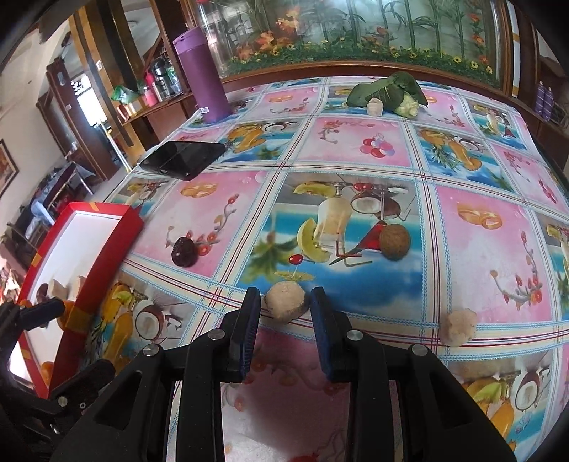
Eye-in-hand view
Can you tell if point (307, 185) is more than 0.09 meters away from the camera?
yes
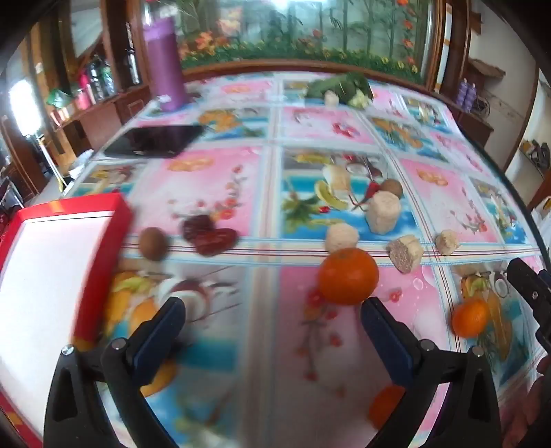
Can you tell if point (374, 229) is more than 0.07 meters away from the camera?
yes
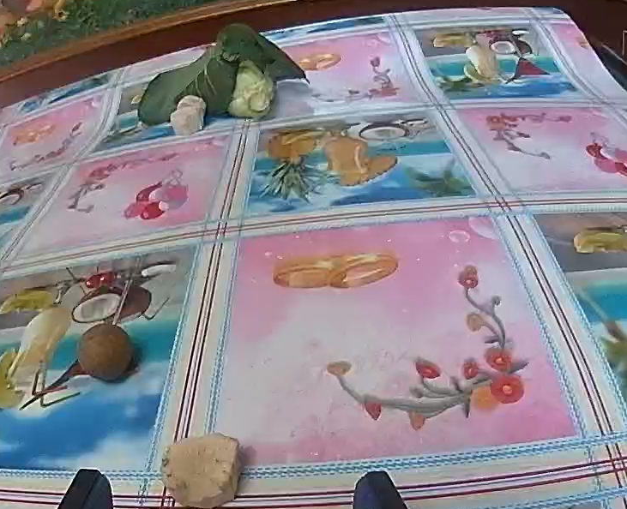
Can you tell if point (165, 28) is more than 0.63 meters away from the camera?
yes
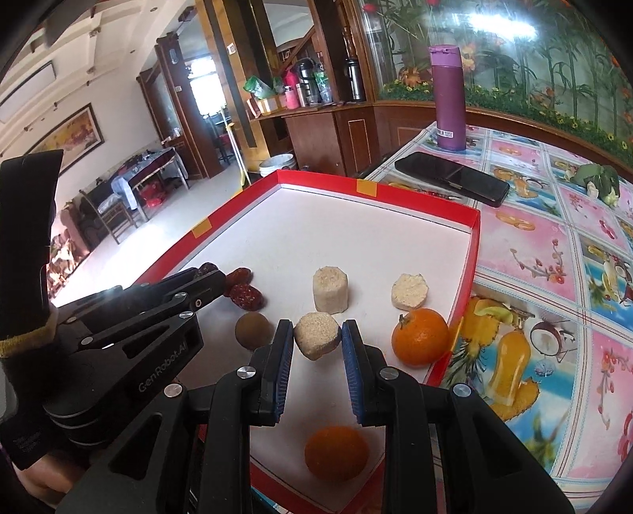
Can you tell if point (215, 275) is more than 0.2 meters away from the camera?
no
